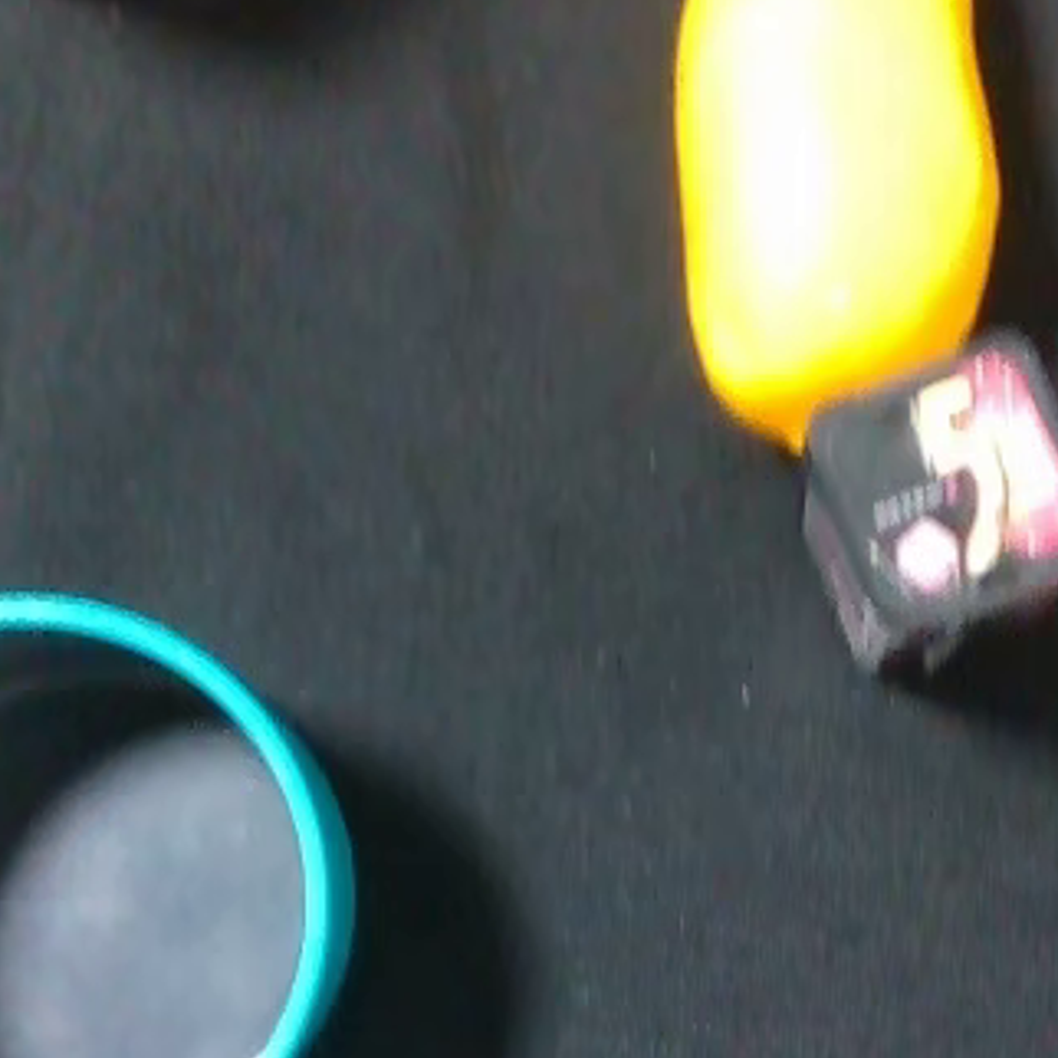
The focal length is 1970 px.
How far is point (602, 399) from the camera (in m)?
0.426
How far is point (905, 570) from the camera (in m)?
0.336
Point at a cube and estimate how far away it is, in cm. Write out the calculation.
Location: (951, 504)
Endpoints: (892, 384), (994, 620)
Size in the image = √((994 - 892)² + (620 - 384)²) = 257 px
Actual size ≈ 4.4 cm
Depth = focal length · actual size / size in the image = 1970 · 4.4 / 257 = 33.7 cm
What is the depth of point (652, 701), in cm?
41.6
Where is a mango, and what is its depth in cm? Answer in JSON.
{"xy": [829, 129], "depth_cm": 37.6}
